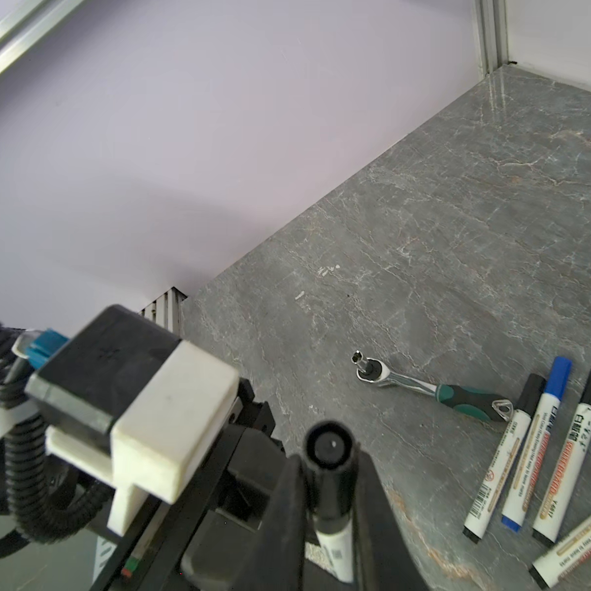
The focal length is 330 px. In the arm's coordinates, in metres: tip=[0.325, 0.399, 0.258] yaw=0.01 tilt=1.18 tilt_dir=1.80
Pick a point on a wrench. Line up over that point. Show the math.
Wrench: at (436, 392)
Spot straight below the gripper: (461, 527)
Error right in the image ≈ 0.004 m
Error up in the image ≈ 0.101 m
Image right, in the arm's axes = (cos(yaw), sin(yaw)) = (cos(0.01), sin(0.01)) = (1.000, 0.010)
Image up, in the arm's axes = (-sin(yaw), cos(yaw)) = (-0.010, 1.000)
Move = error right * image right + error up * image up = 0.004 * (1.000, 0.010) + 0.101 * (-0.010, 1.000) = (0.003, 0.101) m
Goal = tip + move = (0.325, 0.399) + (0.003, 0.101) = (0.328, 0.500) m
Distance to move = sqrt(0.003^2 + 0.101^2) = 0.101 m
Lined up to begin with (within 0.02 m)? 0.101 >= 0.02, so no
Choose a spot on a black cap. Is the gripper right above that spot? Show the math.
Black cap: at (333, 480)
Spot straight below the gripper: (461, 527)
Error right in the image ≈ 0.011 m, after correcting for the viewing angle (in raw pixels, the point is left of the landing spot)
Error up in the image ≈ -0.004 m
Image right, in the arm's axes = (cos(yaw), sin(yaw)) = (cos(0.01), sin(0.01)) = (1.000, 0.010)
Image up, in the arm's axes = (-sin(yaw), cos(yaw)) = (-0.010, 1.000)
Move = error right * image right + error up * image up = 0.011 * (1.000, 0.010) + (-0.004) * (-0.010, 1.000) = (0.011, -0.004) m
Goal = tip + move = (0.325, 0.399) + (0.011, -0.004) = (0.336, 0.395) m
Distance to move = sqrt(0.011^2 + (-0.004)^2) = 0.012 m
Lined up (within 0.02 m)? 0.012 < 0.02, so yes
